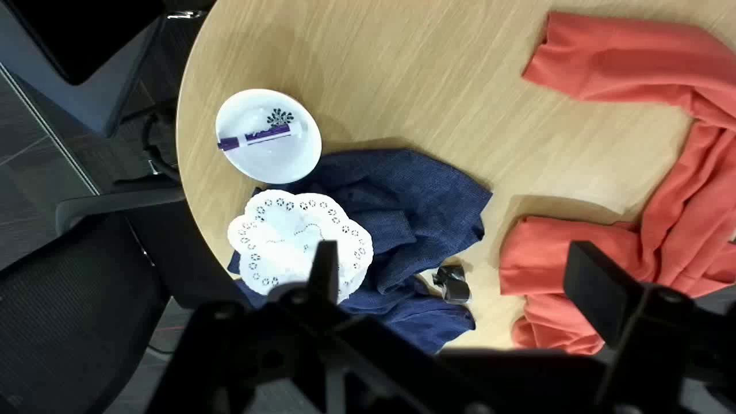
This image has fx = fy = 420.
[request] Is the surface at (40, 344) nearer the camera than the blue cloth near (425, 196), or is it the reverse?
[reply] the blue cloth near (425, 196)
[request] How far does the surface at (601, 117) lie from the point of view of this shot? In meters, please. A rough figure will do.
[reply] 0.59 m
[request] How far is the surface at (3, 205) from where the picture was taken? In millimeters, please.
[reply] 1988 mm
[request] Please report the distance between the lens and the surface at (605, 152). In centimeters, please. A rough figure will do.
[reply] 62 cm
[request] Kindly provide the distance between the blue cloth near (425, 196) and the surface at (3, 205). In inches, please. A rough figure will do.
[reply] 88 in
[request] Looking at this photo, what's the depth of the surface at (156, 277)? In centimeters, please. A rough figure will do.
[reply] 129 cm
